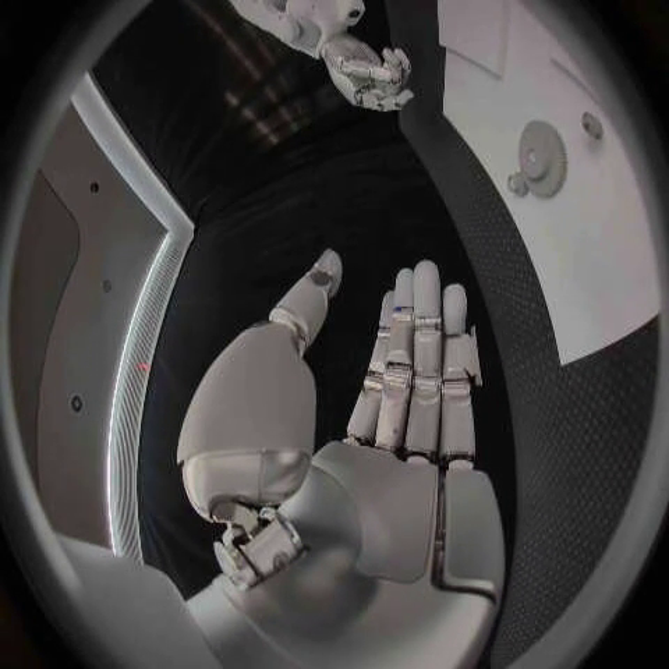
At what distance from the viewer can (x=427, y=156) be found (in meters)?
0.351

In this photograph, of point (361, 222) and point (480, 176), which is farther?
point (361, 222)

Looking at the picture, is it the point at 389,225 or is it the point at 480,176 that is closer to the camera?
the point at 480,176

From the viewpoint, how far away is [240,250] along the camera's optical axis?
117.7 cm

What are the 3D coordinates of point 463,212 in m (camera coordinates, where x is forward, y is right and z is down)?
(0.269, 0.222, -0.176)

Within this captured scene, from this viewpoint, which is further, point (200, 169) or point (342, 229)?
point (200, 169)

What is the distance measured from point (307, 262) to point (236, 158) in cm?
116.7

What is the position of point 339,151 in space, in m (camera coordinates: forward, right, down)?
(1.106, 0.011, -1.041)

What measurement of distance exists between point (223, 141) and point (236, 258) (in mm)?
848

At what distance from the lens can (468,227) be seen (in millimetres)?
263

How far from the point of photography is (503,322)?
21.2 centimetres

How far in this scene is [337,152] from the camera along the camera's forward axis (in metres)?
1.116

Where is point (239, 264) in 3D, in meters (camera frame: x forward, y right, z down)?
(1.142, -0.657, -0.385)

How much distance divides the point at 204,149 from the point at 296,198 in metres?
0.966

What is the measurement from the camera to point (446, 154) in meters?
0.264

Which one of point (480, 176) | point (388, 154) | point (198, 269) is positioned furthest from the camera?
point (198, 269)

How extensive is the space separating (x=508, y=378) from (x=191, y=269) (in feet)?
6.669

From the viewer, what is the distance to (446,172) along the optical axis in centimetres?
28.6

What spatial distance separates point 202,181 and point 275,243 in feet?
3.795

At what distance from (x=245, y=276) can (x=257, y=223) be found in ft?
1.176

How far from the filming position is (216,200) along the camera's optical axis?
4.855ft

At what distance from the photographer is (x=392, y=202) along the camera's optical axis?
2.905ft

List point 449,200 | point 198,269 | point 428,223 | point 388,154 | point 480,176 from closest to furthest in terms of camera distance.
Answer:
point 480,176
point 449,200
point 428,223
point 388,154
point 198,269
